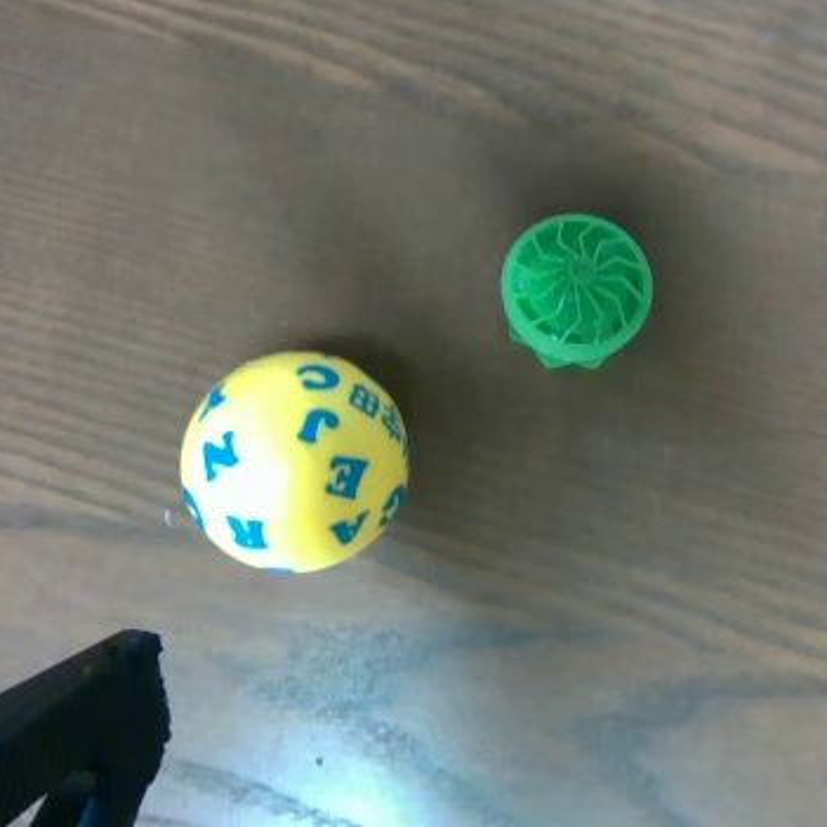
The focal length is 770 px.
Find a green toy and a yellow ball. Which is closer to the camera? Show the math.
Green toy: at (578, 288), depth ≈ 25.7 cm
Yellow ball: at (295, 439), depth ≈ 20.4 cm
Compare the depths: 20.4 < 25.7
Closer: yellow ball
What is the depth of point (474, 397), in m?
0.28
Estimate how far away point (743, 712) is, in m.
0.26
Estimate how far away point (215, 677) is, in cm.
24.9
